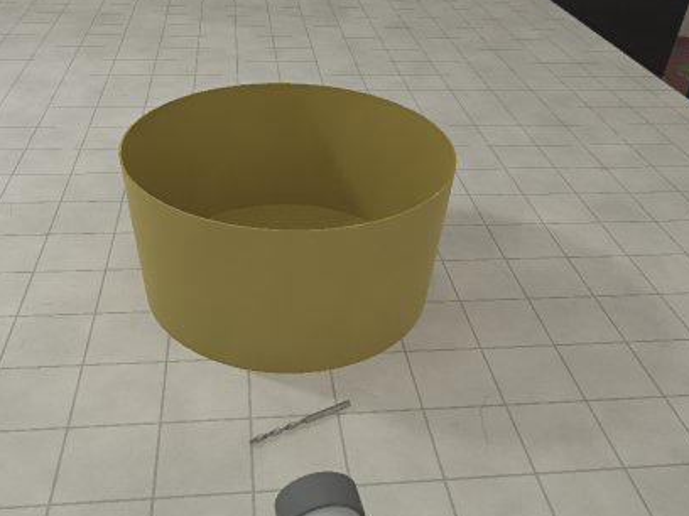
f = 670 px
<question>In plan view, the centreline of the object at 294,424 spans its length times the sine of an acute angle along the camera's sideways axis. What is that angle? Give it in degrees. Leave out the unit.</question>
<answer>56</answer>
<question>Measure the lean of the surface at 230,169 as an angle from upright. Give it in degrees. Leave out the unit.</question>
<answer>2</answer>
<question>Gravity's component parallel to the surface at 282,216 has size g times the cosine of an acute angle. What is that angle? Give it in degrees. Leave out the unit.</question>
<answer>90</answer>
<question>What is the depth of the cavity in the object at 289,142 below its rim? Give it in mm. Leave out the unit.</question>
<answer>80</answer>
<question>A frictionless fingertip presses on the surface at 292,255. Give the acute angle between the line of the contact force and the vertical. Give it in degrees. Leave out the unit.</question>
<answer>88</answer>
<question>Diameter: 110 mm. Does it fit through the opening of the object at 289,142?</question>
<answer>yes</answer>
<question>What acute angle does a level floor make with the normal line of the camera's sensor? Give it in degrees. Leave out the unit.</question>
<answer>34</answer>
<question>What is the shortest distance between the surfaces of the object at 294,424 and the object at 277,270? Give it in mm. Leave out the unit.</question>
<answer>23</answer>
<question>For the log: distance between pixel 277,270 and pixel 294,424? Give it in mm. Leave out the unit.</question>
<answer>68</answer>
